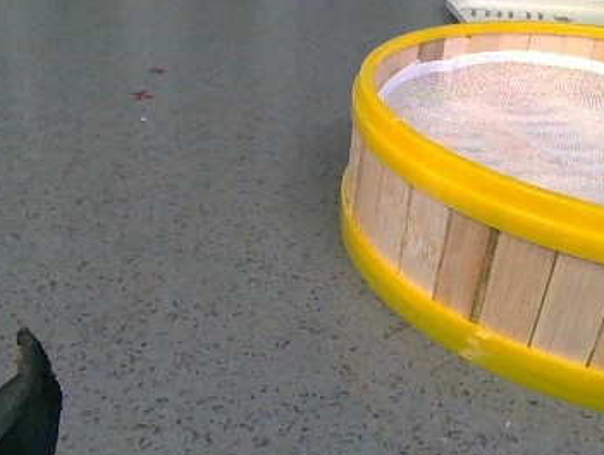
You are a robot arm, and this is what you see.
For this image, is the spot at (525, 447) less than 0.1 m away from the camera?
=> nope
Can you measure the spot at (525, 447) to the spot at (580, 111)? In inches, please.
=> 8.6 in
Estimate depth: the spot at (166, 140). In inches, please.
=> 14.7 in
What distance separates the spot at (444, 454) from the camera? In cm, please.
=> 19.7 cm
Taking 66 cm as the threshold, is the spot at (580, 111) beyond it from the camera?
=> nope
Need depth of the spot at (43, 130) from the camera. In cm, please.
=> 37.6 cm
